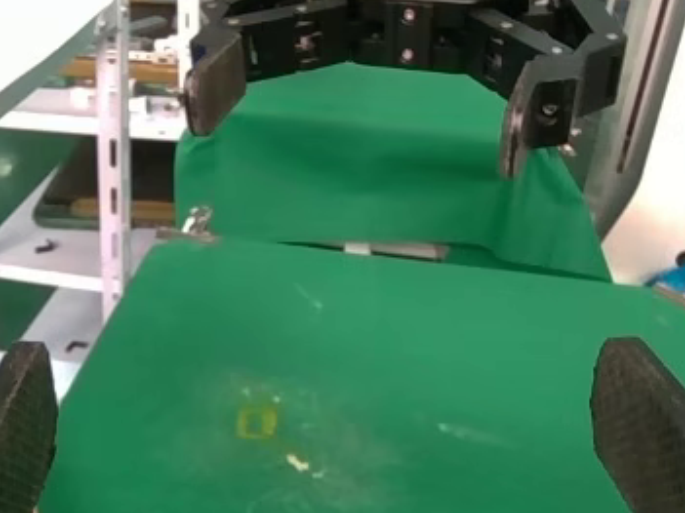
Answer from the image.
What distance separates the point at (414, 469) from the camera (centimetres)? 66.0
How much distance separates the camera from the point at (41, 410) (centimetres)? 14.0
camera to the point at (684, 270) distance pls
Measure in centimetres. 200.9
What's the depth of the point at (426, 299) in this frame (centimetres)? 87.8
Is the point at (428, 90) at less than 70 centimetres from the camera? no
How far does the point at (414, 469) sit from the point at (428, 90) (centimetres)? 110.7
